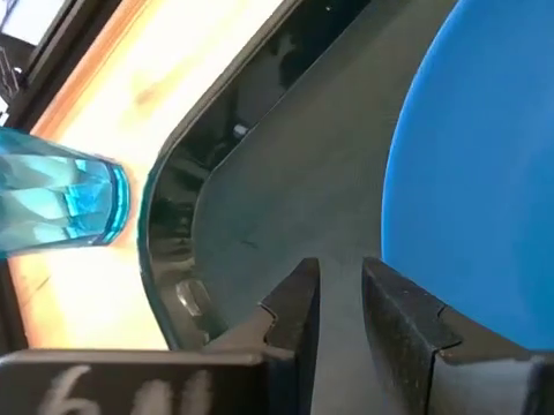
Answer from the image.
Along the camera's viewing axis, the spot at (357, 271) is 16 centimetres out.
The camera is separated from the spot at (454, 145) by 13 centimetres.
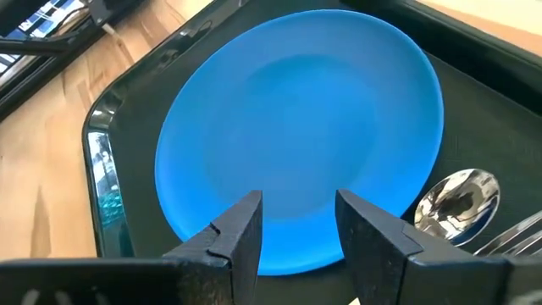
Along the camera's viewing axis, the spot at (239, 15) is 36 centimetres out.
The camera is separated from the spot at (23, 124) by 46 centimetres.
